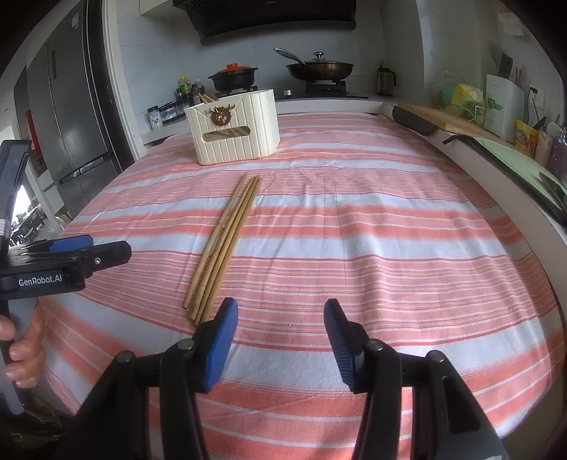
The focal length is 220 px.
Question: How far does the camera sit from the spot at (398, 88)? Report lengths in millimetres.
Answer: Around 804mm.

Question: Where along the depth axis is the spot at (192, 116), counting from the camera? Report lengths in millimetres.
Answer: It's about 330mm away.

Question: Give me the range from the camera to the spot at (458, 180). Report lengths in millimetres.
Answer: It's 264mm away.

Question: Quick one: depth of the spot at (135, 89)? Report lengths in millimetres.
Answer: Looks like 640mm.

